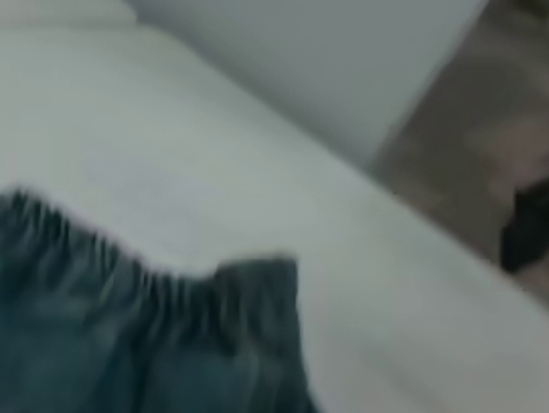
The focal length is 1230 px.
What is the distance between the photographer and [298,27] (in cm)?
92.8

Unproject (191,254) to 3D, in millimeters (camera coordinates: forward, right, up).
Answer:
(624, -42, -24)

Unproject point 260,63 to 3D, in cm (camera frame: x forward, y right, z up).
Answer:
(94.6, -1.1, 11.0)

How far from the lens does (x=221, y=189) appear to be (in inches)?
28.39

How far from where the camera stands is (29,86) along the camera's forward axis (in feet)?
2.28

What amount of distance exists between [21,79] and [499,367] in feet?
1.04

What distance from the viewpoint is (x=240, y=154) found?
791 millimetres

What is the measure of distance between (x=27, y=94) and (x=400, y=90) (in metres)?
0.33

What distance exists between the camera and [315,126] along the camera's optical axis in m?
0.94

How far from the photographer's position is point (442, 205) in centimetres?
342.0

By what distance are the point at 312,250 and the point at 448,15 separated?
0.836ft

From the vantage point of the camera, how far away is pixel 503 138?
443.2 cm

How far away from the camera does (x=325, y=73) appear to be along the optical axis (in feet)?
3.04
